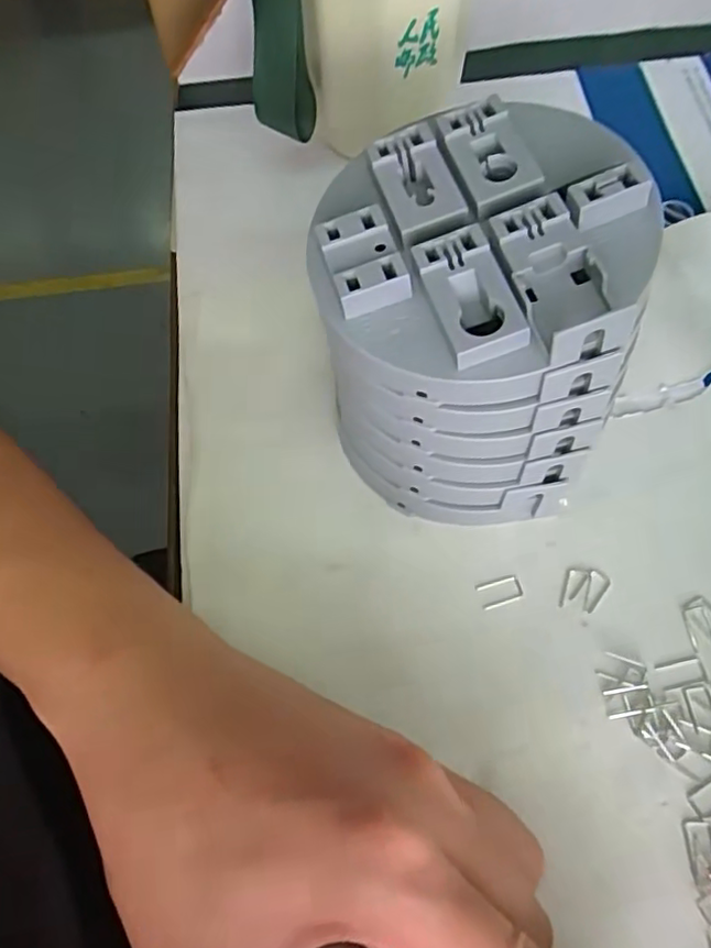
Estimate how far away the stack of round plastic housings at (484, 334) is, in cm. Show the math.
Opposite edges: (492, 95), (492, 523)
Actual size ~ 14.7 cm
Size in pixels = 523 - 95 = 428 px
Focal length ~ 690 px
Depth = focal length * actual size / size in pixels = 690 * 14.7 / 428 = 23.7 cm
